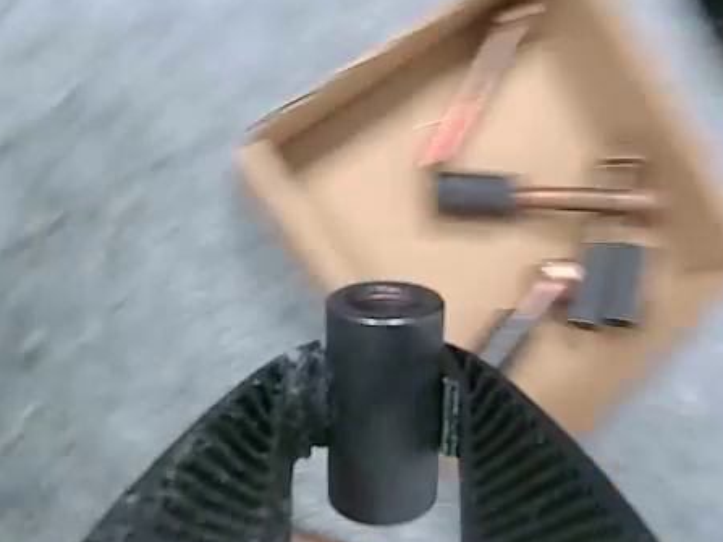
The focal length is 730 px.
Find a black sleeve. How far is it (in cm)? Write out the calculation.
Pixel: (385, 402)
Edge pixels: (384, 282), (384, 525)
Size in pixels = 525 - 282 = 243 px
True size ≈ 4.3 cm
Depth = focal length × true size / size in pixels = 730 × 4.3 / 243 = 12.9 cm
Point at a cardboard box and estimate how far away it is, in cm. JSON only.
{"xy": [285, 194], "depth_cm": 25.0}
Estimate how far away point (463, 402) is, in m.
0.12
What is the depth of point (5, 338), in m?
0.24
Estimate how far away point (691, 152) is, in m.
0.30
